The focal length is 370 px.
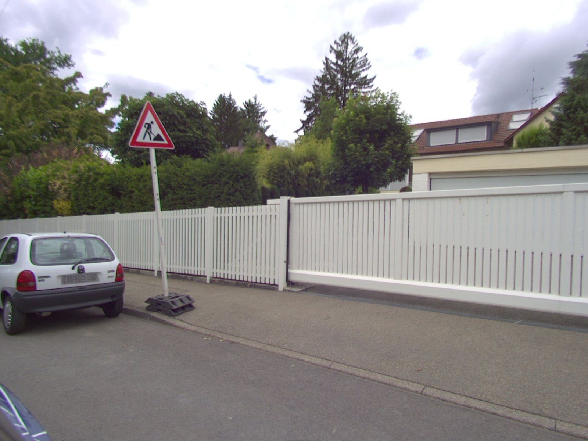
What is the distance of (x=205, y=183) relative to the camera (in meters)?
9.12

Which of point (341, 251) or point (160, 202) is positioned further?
point (160, 202)

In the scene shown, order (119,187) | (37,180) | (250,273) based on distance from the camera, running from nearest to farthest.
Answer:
(250,273) → (119,187) → (37,180)

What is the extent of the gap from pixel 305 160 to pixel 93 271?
33668mm

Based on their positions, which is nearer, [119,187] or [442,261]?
[442,261]

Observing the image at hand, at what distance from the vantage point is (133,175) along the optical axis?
11606 mm

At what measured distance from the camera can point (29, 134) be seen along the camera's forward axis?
2140 centimetres

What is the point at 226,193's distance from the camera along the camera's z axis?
868 cm

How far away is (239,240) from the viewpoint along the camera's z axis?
762 cm

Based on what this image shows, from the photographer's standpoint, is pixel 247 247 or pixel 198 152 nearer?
pixel 247 247

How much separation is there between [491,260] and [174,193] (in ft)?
27.3

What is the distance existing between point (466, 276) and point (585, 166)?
6.74 m

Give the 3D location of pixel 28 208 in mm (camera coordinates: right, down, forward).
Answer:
(-11103, -480, 15510)

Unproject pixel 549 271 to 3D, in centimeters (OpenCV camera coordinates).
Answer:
(317, 62, 448)

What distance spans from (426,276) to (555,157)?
261 inches

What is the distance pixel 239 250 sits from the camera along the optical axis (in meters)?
7.68

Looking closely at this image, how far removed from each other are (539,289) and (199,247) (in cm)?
654

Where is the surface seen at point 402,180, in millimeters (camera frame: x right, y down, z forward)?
(4747, -1692, 15872)

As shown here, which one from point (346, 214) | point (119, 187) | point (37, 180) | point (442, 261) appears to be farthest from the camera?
point (37, 180)

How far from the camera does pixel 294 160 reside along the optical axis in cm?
3646

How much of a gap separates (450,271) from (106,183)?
10.6 m

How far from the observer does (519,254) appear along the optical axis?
4679 mm

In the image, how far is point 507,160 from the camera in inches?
395
